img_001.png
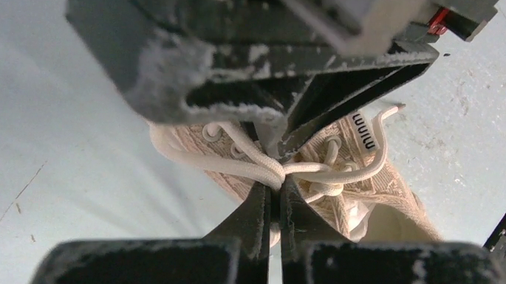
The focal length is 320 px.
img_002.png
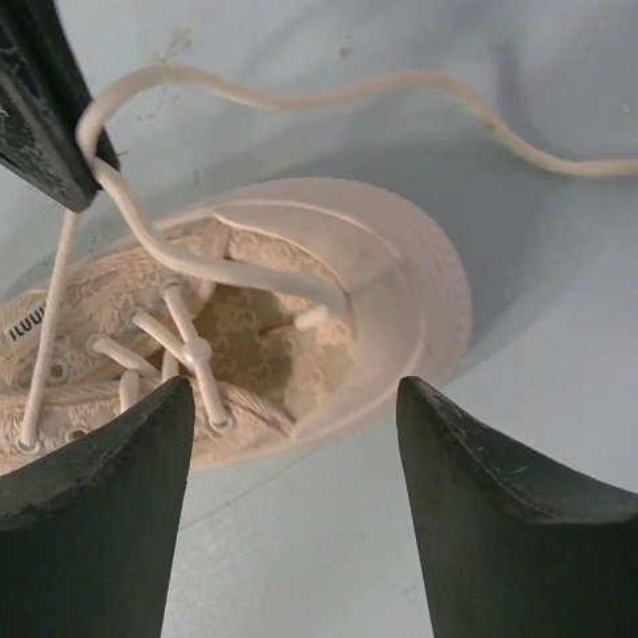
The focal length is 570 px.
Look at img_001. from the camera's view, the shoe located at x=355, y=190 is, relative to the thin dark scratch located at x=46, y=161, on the right.
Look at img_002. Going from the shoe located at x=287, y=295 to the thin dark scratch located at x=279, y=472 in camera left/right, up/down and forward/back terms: 0.4cm left, 7.2cm down and 4.9cm forward.
